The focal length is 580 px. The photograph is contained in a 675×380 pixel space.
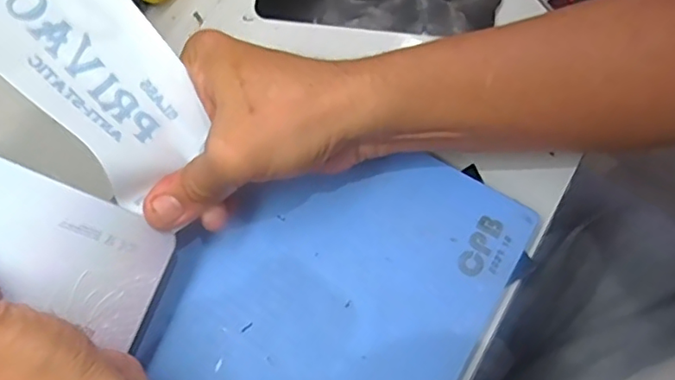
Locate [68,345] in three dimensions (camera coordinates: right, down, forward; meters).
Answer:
(-0.104, 0.060, 0.228)

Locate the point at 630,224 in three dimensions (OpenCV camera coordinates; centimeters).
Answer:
(26.7, 3.1, 52.9)

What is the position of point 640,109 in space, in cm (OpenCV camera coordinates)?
(15.6, -4.2, 29.8)

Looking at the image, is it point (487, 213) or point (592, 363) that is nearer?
point (487, 213)

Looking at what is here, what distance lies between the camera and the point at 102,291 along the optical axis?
281mm

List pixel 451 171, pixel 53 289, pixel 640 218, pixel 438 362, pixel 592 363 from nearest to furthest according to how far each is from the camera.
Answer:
pixel 53 289 → pixel 438 362 → pixel 451 171 → pixel 592 363 → pixel 640 218

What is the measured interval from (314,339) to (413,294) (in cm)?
6.0

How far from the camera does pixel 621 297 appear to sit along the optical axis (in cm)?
48.8

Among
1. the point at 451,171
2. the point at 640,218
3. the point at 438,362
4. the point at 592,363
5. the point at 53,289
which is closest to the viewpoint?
the point at 53,289

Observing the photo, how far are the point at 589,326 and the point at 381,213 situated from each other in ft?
0.83

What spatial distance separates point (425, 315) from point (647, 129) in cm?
15.5

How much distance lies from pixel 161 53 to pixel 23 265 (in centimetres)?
11.6

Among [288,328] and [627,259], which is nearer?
[288,328]

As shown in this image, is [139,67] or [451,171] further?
[451,171]

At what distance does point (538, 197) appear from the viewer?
13.70 inches

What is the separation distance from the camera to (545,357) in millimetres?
498

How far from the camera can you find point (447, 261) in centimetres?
32.9

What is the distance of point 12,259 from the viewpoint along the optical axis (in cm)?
26.1

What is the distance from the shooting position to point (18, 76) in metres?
0.25

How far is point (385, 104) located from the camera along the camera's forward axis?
27.6cm

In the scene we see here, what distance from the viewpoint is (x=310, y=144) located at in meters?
0.27

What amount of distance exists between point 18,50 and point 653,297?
0.48 m

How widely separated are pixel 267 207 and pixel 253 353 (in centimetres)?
8.1
